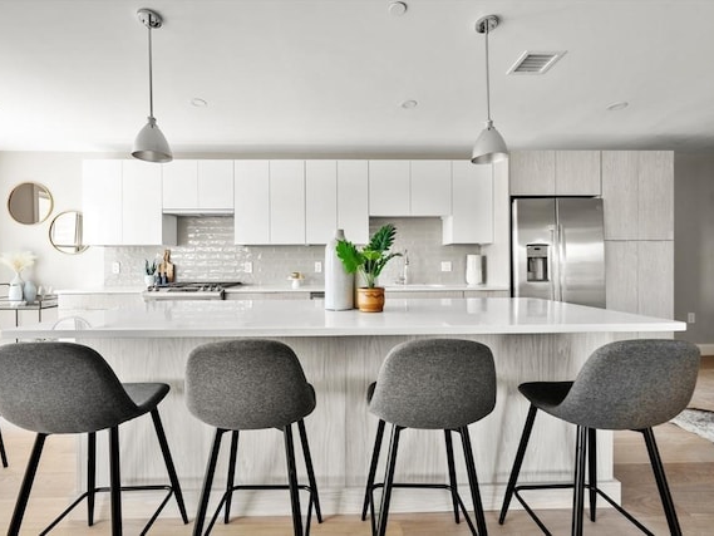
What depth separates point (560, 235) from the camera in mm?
3953

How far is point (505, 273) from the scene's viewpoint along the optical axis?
13.2 ft

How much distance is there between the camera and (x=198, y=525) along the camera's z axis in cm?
138

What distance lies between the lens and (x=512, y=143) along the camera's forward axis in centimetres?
437

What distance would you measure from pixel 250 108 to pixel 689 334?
217 inches

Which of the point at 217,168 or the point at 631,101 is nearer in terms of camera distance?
the point at 631,101

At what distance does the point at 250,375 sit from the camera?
127 cm

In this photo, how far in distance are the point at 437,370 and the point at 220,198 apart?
343cm

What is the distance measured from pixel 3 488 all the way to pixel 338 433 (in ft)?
5.80

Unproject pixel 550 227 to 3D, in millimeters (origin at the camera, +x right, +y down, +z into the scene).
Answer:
(1833, -383, 3946)

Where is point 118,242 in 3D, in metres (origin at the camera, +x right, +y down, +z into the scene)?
(-2.42, -0.26, 4.07)

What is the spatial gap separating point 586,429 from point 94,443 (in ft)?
6.38

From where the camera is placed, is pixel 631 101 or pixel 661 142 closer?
pixel 631 101

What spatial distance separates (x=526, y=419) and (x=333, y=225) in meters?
2.83

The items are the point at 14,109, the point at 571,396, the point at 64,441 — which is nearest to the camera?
the point at 571,396

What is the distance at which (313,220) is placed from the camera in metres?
4.20

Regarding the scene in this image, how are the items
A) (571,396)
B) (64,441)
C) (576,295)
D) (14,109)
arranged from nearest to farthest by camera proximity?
(571,396)
(64,441)
(14,109)
(576,295)

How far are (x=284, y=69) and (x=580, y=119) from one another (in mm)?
2659

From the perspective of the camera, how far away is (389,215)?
426cm

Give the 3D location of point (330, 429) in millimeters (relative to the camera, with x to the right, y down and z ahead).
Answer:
(-120, 727, 1835)

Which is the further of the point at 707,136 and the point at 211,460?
the point at 707,136

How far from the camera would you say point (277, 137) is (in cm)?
399

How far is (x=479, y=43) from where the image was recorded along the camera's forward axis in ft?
7.82
